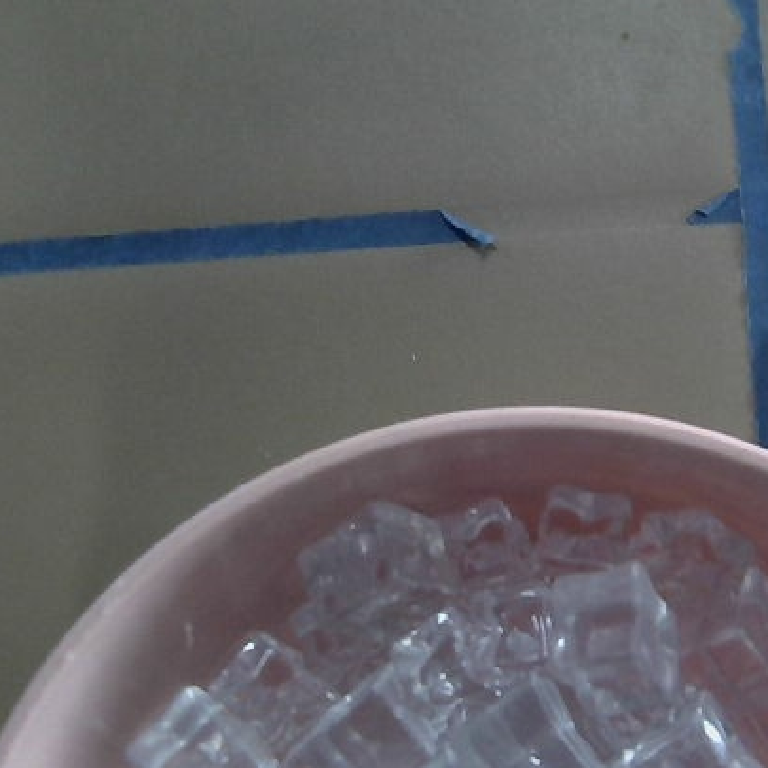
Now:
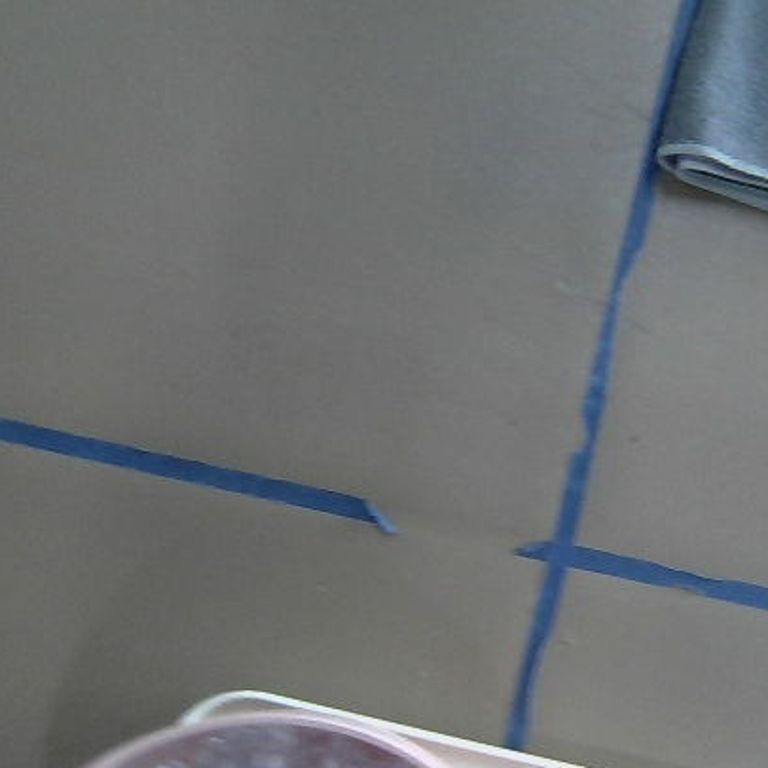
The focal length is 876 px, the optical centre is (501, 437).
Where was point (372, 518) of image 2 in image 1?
[457, 233]
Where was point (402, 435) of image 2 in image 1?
[467, 101]
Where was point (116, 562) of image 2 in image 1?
[102, 407]
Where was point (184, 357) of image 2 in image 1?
[119, 88]
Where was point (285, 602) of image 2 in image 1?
[364, 393]
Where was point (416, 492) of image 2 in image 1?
[511, 177]
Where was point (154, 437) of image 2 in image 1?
[107, 212]
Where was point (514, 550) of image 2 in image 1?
[687, 218]
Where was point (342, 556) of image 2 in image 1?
[429, 303]
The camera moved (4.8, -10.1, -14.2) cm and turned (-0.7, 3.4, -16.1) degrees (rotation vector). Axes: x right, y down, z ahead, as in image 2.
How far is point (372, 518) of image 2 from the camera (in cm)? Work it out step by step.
Same point in image 1: (457, 233)
Lens distortion: small
Corrected for the turn = (457, 233) rotated by (0.7, -3.4, 16.1) degrees = (465, 210)
Shift in y = 210 - 518 = -308 px
Pixels from centre = 210 - 437 = -227 px
Depth = (focal length * move down - pixels from centre * move ahead) / shift = (876 * (-10.1) - (-227) * (-14.2)) / (-308) = (-8847.6 - 3223.4) / (-308) = -12071 / (-308) = 39.2 cm
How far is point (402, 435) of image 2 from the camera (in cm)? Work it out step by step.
Same point in image 1: (467, 101)
Lens distortion: small
Corrected for the turn = (467, 101) rotated by (0.7, -3.4, 16.1) degrees = (512, 85)
Shift in y = 85 - 435 = -350 px
Pixels from centre = 85 - 437 = -352 px
Depth = (focal length * move down - pixels from centre * move ahead) / shift = (876 * (-10.1) - (-352) * (-14.2)) / (-350) = (-8847.6 - 4998.4) / (-350) = -13846 / (-350) = 39.6 cm
